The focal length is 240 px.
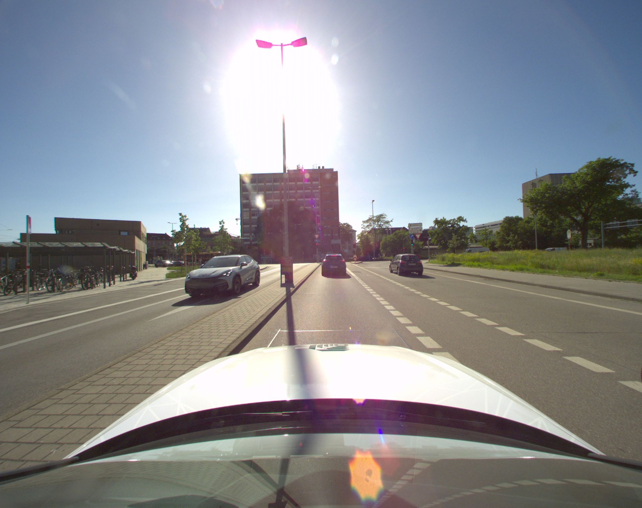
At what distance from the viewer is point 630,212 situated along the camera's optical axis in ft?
199

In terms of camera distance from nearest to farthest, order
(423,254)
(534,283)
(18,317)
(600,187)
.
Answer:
(18,317), (534,283), (600,187), (423,254)

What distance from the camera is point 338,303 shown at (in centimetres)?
745

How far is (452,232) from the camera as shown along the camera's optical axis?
66475mm

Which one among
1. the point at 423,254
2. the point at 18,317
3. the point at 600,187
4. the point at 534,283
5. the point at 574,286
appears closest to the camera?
the point at 18,317

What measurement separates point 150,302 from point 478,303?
1100 cm

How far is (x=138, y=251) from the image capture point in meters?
34.4

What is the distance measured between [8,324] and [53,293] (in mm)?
8150

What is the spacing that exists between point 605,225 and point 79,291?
100385mm

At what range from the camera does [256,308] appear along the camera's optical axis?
6.23 metres

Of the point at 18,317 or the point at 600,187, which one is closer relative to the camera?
the point at 18,317

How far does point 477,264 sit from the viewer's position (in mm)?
20649

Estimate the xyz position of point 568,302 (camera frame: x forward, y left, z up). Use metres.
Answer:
(7.48, -7.56, -1.52)

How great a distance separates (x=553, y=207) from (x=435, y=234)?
43.9 meters

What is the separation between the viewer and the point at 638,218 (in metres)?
60.1

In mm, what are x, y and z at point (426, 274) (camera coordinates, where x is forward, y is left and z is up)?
(17826, -7464, -1581)

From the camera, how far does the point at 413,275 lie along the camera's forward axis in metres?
16.6

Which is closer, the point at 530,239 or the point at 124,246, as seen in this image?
the point at 124,246

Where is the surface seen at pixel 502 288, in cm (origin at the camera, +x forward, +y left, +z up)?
(1043, -770, -152)

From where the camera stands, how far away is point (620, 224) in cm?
5540

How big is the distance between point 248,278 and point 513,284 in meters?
12.8

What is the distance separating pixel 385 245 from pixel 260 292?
6413 cm
